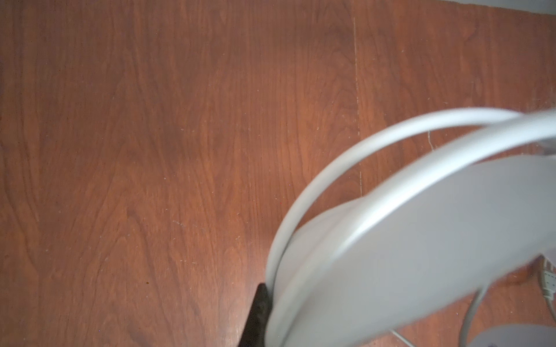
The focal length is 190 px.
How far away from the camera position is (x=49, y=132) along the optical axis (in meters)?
0.186

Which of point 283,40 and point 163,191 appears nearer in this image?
point 163,191

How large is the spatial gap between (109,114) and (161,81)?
5.9 centimetres

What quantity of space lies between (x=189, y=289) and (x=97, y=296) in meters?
0.084

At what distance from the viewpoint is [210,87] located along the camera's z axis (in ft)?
0.693

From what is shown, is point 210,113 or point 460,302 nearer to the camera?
point 210,113

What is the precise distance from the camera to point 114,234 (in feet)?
0.625

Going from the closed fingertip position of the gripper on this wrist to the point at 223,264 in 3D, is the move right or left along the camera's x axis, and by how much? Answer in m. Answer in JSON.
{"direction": "left", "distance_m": 0.052}

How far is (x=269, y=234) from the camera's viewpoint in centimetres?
21.3

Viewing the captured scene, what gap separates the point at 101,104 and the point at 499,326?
52.6cm

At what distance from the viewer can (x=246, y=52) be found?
21.9 centimetres

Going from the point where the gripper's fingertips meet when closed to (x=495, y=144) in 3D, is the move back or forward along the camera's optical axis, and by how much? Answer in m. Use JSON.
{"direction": "back", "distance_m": 0.048}

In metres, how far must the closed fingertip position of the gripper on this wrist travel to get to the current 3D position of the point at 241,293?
0.131

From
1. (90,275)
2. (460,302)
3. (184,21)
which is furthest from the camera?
(460,302)

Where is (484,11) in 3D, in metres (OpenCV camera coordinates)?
(0.292, -0.220, 0.272)

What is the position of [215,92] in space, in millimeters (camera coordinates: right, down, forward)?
(-63, -89, 212)

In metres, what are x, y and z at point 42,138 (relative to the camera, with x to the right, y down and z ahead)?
(-0.220, -0.038, 0.185)

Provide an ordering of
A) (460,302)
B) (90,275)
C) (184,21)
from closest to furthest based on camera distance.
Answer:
(90,275) < (184,21) < (460,302)

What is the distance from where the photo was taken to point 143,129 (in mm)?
199

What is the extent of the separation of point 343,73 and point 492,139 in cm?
22.2

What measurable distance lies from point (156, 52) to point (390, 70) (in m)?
0.273

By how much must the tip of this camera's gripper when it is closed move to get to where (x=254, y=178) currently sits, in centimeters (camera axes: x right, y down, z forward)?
(-2.1, -5.2, 11.9)

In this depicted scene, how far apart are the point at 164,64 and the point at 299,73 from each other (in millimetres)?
146

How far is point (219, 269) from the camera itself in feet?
0.667

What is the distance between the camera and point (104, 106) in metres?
0.195

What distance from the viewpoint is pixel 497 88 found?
10.57 inches

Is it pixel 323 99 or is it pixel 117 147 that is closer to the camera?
pixel 117 147
